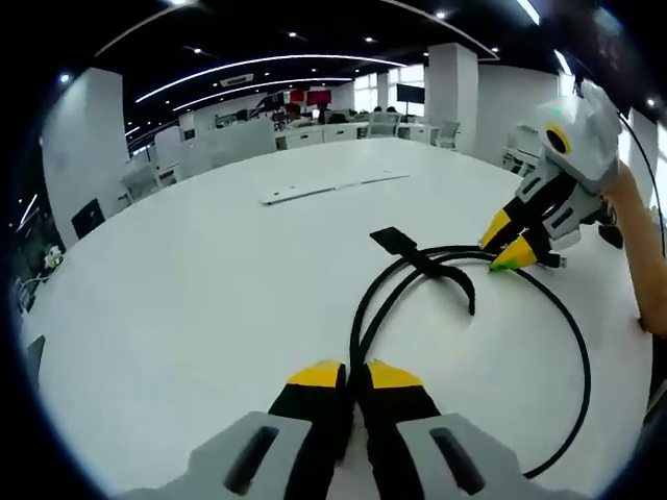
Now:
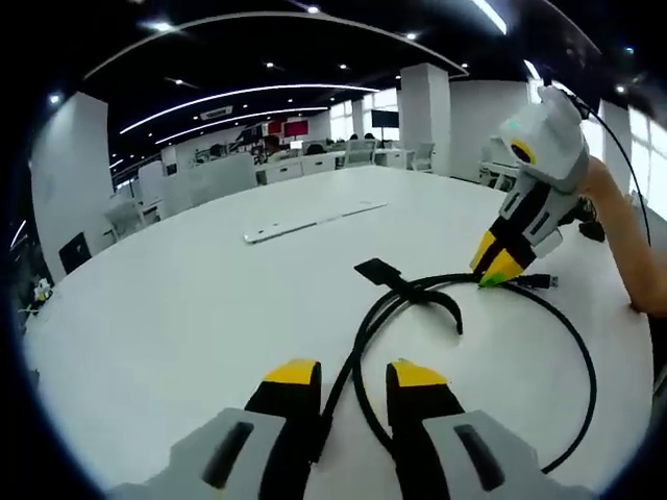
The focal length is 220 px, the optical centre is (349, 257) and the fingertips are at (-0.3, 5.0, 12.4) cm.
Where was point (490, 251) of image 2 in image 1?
[503, 232]
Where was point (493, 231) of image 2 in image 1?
[508, 212]
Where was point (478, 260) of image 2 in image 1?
[490, 238]
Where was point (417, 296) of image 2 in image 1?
[433, 270]
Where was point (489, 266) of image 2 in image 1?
[502, 249]
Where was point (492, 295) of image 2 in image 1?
[506, 279]
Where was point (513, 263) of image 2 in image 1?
[529, 251]
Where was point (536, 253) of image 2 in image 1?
[552, 246]
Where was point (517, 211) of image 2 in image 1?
[536, 197]
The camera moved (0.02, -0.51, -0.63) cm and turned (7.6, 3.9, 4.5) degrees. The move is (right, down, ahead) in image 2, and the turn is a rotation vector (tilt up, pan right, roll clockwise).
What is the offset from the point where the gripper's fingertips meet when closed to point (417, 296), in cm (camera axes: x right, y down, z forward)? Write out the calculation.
In image 1: (433, 270)
Lens distortion: small
With the camera's turn undone = (433, 270) rotated by (-7.6, -3.9, -4.5) degrees = (419, 293)
Disparity in y = 293 - 296 = -3 px, too small to triangulate
Depth by eye ≈ 19.6 cm
Right of the camera ≈ 6.3 cm
Down from the camera ≈ 3.6 cm
From the fingertips = (right, down, depth) - fingertips = (6.3, 3.6, 19.6) - (-0.3, 5.0, 12.4) = (6.6, -1.4, 7.2) cm
Between the fingers? no
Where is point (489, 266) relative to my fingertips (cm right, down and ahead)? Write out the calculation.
In image 1: (502, 249)
Lens distortion: too large to triangulate
Depth by eye ≈ 20.3 cm
Right of the camera ≈ 15.1 cm
Down from the camera ≈ 0.9 cm
From the fingertips = (right, down, depth) - fingertips = (15.1, 0.9, 20.3) - (-0.3, 5.0, 12.4) = (15.4, -4.1, 7.9) cm
Between the fingers? no
